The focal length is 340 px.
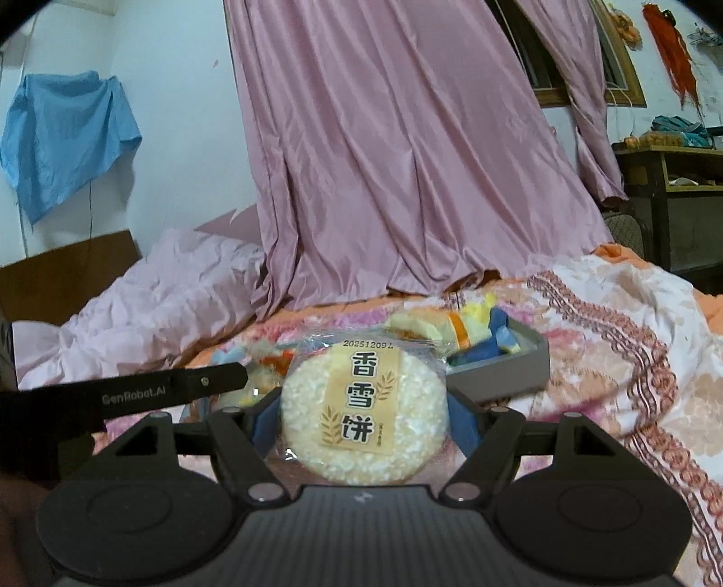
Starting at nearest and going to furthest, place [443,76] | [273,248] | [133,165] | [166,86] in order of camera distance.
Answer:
[443,76]
[273,248]
[166,86]
[133,165]

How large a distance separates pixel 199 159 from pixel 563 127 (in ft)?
5.364

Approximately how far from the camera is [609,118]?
3.056ft

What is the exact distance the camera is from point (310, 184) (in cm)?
104.8

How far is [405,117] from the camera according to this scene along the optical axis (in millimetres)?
913

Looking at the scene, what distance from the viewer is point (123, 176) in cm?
146.7

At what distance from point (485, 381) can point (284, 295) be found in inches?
35.31

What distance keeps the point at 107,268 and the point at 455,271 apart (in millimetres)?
1622

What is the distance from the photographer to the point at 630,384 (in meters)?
0.246

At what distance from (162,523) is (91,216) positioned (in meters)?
1.934

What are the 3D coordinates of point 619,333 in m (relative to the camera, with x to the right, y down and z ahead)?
(0.285, 0.022, 0.296)

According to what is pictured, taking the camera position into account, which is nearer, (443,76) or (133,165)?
(443,76)

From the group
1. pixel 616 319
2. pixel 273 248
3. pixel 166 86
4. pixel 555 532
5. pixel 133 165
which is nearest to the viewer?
pixel 555 532

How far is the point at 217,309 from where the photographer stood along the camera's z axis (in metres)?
0.879

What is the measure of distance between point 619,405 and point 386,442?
27.4 centimetres

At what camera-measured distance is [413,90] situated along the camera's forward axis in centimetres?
89.3

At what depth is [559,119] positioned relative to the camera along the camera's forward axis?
39.58 inches

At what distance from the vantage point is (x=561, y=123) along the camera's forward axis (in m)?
1.005

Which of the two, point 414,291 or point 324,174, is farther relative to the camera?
point 324,174

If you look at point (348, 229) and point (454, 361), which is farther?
point (348, 229)

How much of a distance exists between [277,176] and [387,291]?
572 millimetres

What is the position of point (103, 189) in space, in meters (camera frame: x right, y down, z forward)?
(-1.457, -0.691, 1.344)

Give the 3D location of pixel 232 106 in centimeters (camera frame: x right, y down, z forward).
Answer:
(-61.7, -95.9, 124.5)
